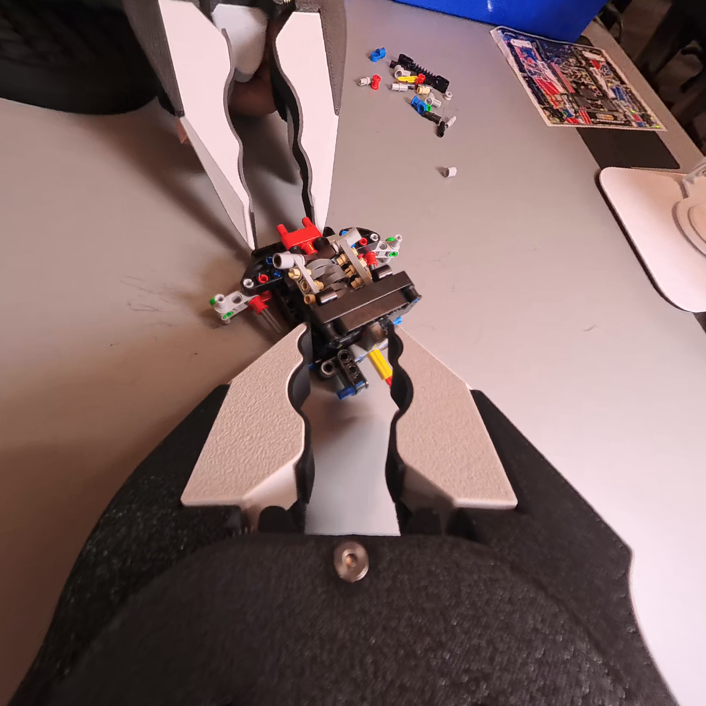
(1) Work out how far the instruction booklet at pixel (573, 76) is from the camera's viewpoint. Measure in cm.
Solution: 37.2 centimetres
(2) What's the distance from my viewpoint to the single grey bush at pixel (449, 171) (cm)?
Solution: 24.7 centimetres
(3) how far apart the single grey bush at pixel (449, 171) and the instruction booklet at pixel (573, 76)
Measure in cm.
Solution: 30.3 centimetres
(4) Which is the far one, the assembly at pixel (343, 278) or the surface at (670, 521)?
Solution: The surface at (670, 521)
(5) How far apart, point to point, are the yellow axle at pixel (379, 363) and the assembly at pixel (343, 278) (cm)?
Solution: 4.8 centimetres
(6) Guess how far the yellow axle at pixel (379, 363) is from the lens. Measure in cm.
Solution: 15.1 centimetres
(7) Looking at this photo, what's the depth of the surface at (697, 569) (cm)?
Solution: 17.9 centimetres
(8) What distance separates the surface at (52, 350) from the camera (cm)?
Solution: 14.5 centimetres
